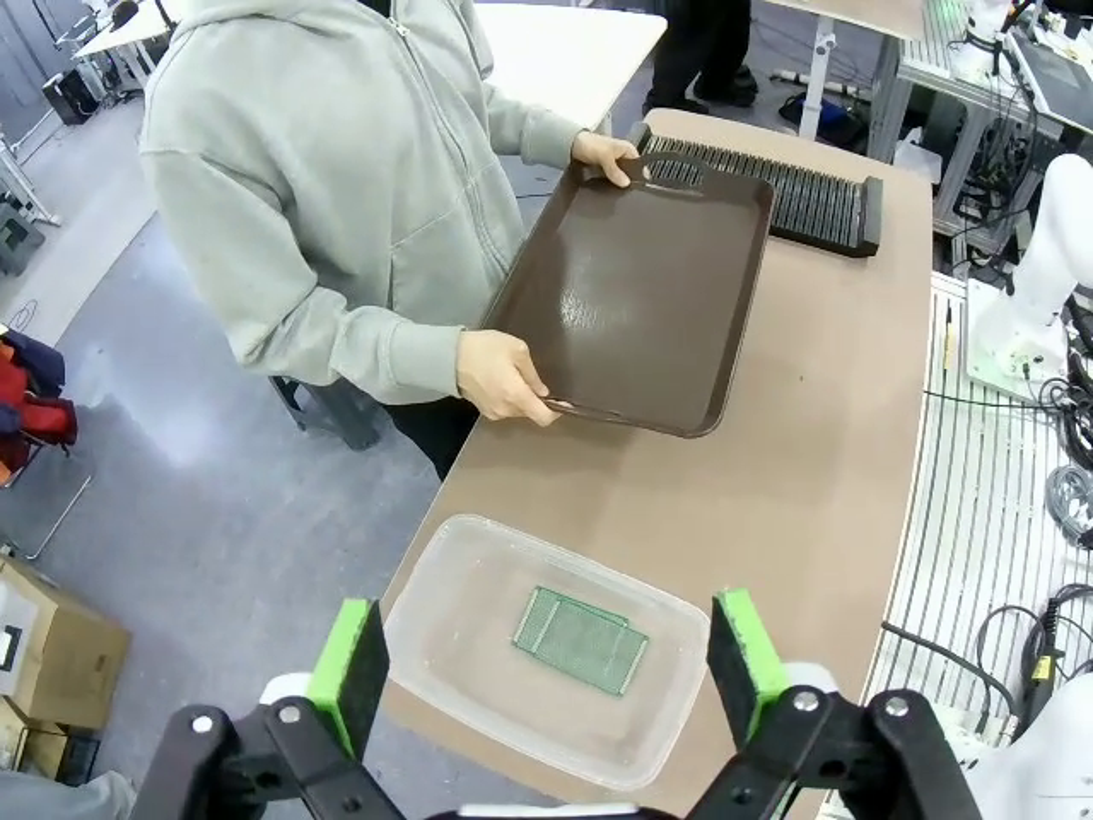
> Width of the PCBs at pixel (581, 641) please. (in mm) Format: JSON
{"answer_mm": 90}
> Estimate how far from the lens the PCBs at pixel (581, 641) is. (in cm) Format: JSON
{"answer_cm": 68.8}
